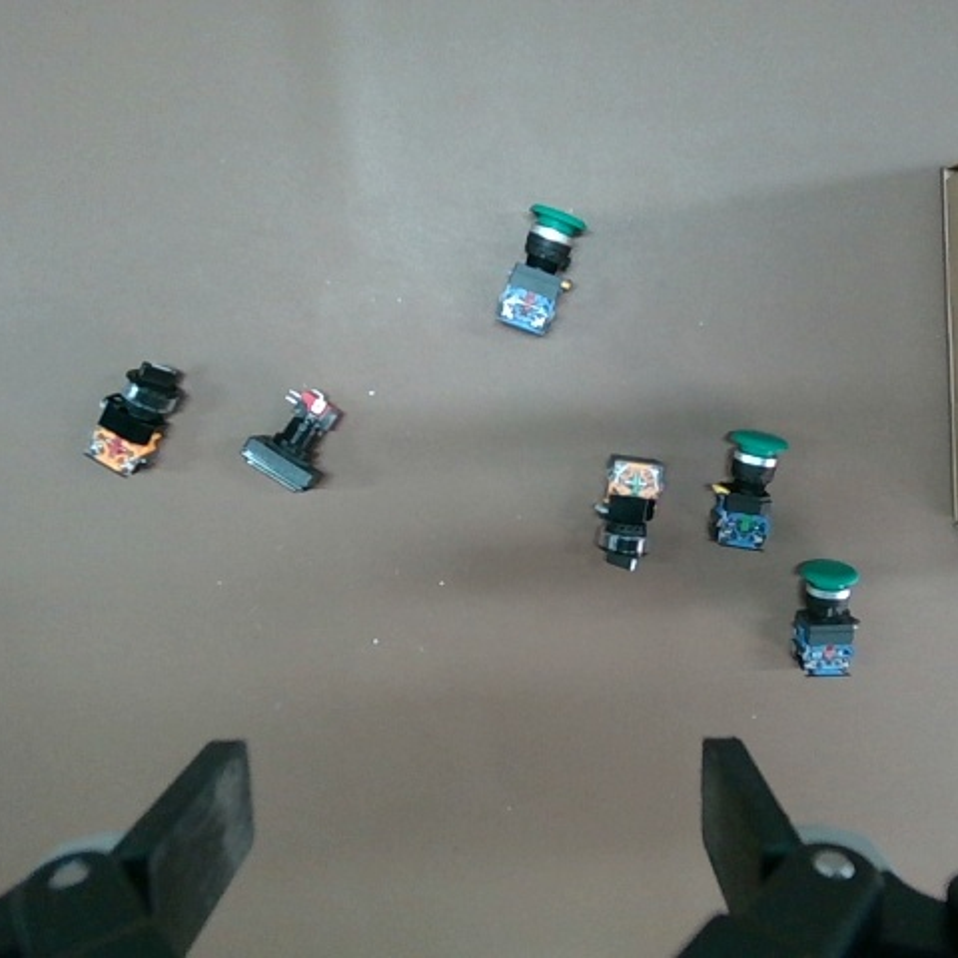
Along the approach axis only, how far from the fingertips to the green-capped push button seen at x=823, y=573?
36.9cm

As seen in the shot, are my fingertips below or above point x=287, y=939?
Above

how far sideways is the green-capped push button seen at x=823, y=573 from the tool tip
Right by 22.3cm

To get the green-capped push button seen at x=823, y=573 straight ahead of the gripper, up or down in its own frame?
Down

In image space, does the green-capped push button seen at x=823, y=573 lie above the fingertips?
Yes

